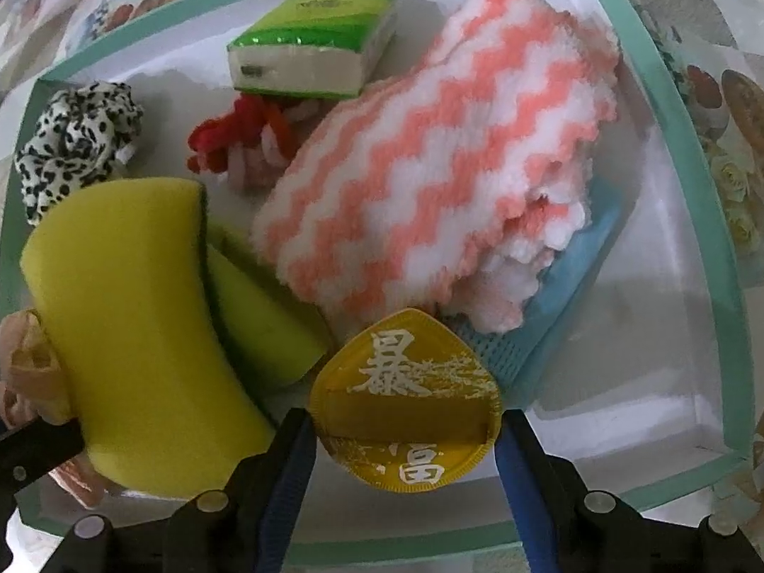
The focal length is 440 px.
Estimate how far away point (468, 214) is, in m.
0.104
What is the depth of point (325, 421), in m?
0.111
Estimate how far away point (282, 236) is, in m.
0.121
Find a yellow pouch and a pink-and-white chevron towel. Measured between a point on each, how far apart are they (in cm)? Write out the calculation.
Yellow pouch: at (404, 393), depth ≈ 10.9 cm
Pink-and-white chevron towel: at (443, 159), depth ≈ 10.3 cm
Difference across the image ≈ 5.9 cm
Depth difference = 10.9 - 10.3 = 0.6 cm
Total distance = sqrt(difference across the image^2 + depth difference^2) = sqrt(5.9^2 + 0.6^2) = 5.9 cm
